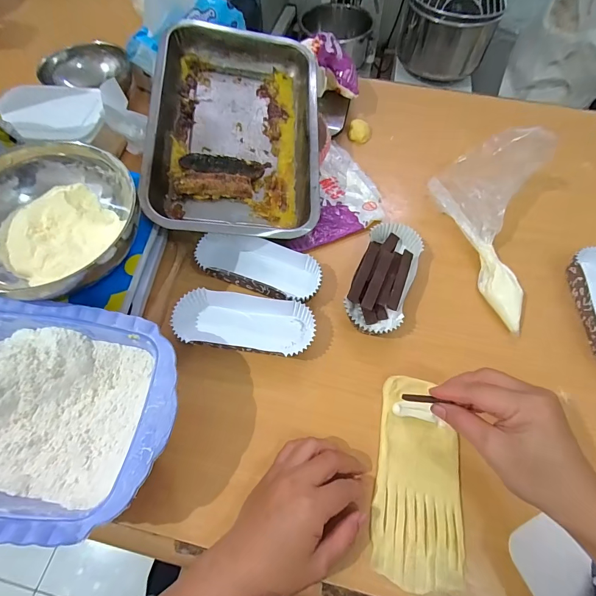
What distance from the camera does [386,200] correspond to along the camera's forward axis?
0.485 m

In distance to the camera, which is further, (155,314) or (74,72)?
(74,72)

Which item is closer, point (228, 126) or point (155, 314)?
point (155, 314)

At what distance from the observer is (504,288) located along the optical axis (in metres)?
0.391

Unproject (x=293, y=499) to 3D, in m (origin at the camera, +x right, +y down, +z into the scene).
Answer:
(-0.003, 0.154, 0.263)

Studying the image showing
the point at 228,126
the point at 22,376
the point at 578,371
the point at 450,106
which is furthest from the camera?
the point at 450,106

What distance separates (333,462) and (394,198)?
356 millimetres

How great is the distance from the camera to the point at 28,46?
661mm

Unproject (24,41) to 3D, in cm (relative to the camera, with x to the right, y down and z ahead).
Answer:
(-52.6, -49.3, 66.3)

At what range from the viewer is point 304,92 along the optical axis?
0.474m

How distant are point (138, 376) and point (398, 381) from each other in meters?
0.259

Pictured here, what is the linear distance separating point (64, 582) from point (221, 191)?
110.1cm

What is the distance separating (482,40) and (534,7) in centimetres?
23.1

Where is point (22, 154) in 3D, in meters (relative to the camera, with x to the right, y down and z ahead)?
(-0.283, -0.148, 0.355)

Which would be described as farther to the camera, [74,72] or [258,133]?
[74,72]

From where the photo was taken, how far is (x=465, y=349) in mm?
379

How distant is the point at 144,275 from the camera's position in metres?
0.385

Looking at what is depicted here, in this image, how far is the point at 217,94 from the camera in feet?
1.560

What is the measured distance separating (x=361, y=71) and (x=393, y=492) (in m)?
1.902

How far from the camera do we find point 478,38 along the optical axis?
1.333m

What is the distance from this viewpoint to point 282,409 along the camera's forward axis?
1.141 feet

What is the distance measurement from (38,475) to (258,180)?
14.86 inches

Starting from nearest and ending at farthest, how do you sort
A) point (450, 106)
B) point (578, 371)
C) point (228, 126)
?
point (578, 371)
point (228, 126)
point (450, 106)
